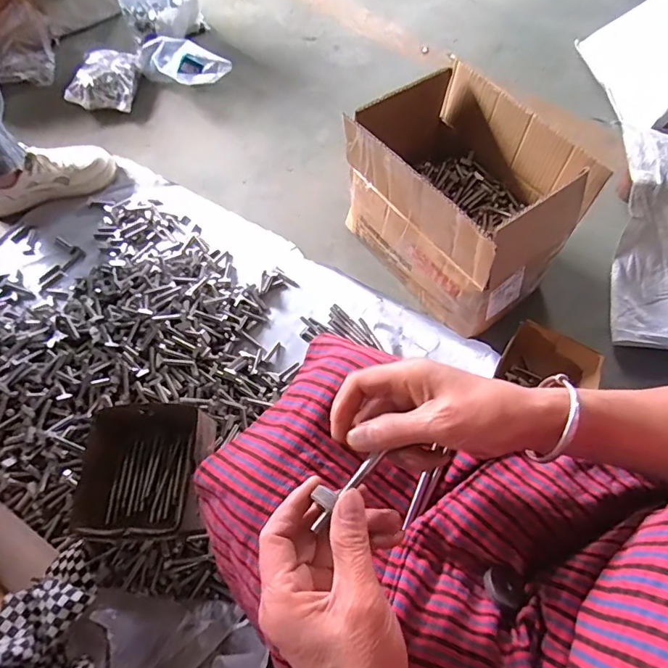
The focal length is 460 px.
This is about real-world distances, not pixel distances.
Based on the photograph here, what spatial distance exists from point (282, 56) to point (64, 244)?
0.73 m

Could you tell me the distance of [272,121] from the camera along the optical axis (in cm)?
113.0

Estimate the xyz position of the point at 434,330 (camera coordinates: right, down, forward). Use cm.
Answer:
(18.6, -0.6, 82.1)

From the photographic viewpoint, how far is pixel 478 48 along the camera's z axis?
4.206ft

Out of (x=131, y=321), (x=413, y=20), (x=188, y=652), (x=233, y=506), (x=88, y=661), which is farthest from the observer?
(x=413, y=20)

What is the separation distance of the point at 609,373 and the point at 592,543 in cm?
52.2

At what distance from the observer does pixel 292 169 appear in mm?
1043

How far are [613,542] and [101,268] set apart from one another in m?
0.94

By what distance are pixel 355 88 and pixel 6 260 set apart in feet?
2.94

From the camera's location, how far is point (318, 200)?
39.36 inches

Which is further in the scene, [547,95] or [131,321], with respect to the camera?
[547,95]

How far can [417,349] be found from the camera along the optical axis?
0.80 m

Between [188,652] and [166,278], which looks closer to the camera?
[188,652]

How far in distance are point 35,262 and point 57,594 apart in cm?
67.1

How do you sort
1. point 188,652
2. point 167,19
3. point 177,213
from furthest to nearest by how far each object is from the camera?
point 167,19, point 177,213, point 188,652

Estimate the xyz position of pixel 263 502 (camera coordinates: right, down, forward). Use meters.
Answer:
(-0.052, 0.128, 0.354)

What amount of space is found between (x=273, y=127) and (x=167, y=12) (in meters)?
0.42

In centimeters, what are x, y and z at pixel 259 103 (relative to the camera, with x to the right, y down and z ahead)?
(-17.7, -56.9, 116.0)

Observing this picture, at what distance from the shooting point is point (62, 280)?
940 millimetres

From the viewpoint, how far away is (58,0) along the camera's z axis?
4.345 feet

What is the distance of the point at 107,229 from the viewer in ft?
3.22

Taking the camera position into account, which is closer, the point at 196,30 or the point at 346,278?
the point at 346,278

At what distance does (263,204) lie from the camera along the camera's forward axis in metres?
0.99
